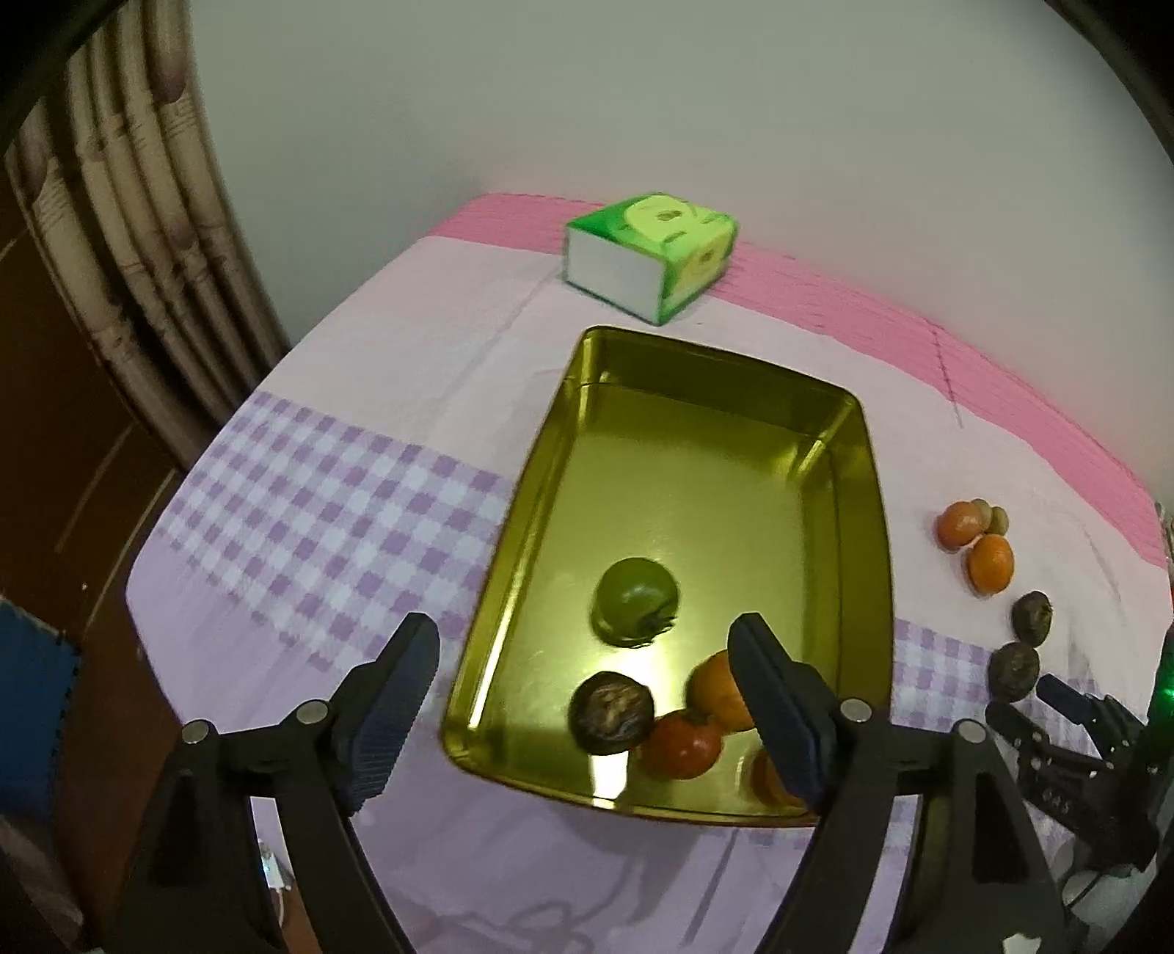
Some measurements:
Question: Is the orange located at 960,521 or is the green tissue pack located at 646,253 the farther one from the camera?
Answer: the green tissue pack

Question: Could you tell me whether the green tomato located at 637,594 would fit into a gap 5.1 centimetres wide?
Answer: yes

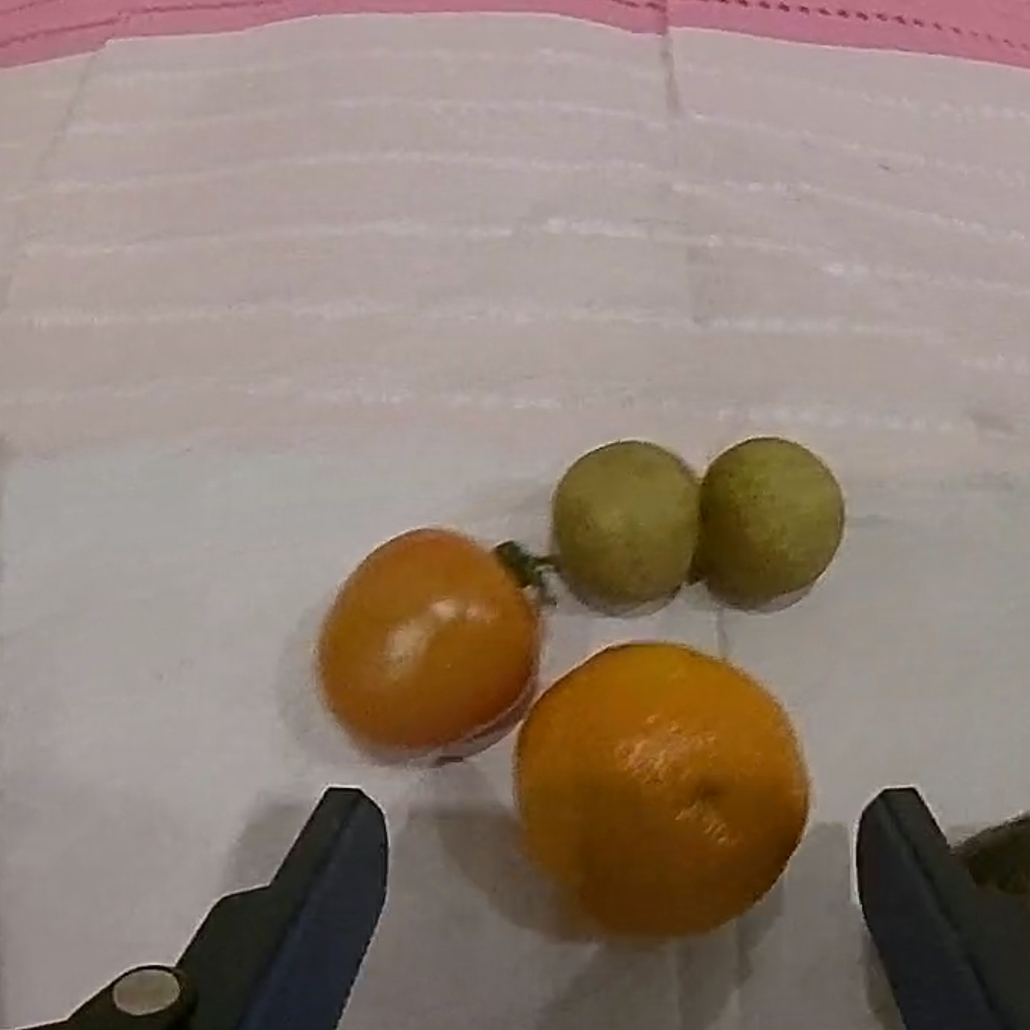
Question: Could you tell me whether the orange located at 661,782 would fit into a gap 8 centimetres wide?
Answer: yes

